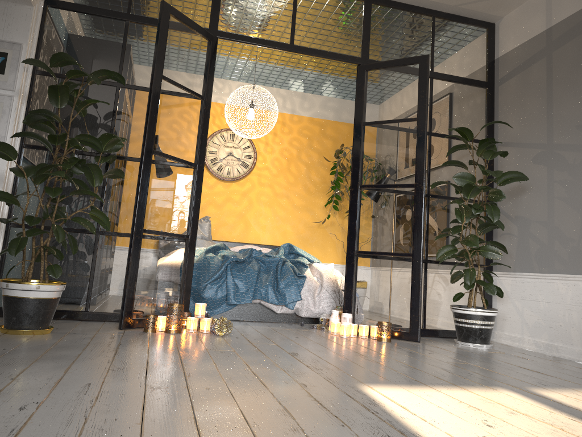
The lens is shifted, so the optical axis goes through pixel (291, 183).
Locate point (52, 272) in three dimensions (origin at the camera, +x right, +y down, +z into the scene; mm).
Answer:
(-1417, 523, 2988)

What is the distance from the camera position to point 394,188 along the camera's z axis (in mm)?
4112

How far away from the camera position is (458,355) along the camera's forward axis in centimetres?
336

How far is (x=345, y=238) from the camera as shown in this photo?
7.04 meters

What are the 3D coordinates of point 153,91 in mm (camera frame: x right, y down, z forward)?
(-962, -645, 3524)

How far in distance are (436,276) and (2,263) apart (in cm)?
342

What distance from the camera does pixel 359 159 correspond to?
431cm

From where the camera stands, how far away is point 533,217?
4.12 metres

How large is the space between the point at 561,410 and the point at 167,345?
1977mm

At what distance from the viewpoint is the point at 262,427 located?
1536 mm

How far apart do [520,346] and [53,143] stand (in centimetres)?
379

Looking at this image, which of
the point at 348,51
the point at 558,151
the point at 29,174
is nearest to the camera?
the point at 29,174

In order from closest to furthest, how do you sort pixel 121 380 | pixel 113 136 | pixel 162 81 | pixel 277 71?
1. pixel 121 380
2. pixel 113 136
3. pixel 162 81
4. pixel 277 71

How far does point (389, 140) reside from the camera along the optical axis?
13.8ft

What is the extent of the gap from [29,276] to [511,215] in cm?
375

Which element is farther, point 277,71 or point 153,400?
point 277,71

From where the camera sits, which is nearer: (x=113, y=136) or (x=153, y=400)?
(x=153, y=400)

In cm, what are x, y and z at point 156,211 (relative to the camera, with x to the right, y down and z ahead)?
(-95, 20, 354)

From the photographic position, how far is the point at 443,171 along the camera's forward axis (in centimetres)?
456

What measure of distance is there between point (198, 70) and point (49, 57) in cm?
111

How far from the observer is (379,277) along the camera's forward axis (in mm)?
4046

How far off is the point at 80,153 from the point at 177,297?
1.30 metres

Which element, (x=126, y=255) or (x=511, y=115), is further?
(x=511, y=115)
